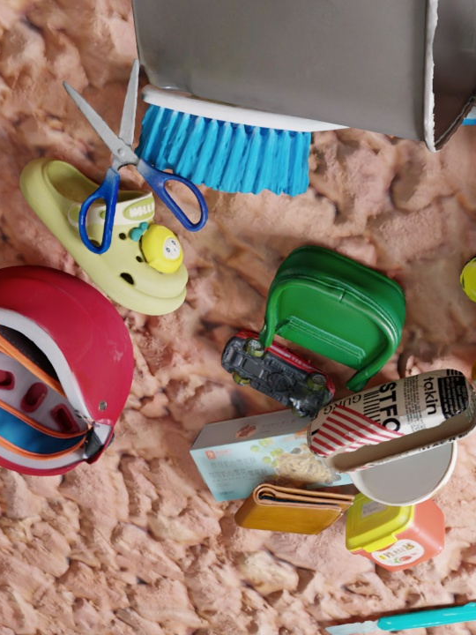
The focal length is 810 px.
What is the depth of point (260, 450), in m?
0.842
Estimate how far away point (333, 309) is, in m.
0.728
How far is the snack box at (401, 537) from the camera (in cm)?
86.4
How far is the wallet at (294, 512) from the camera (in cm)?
86.5
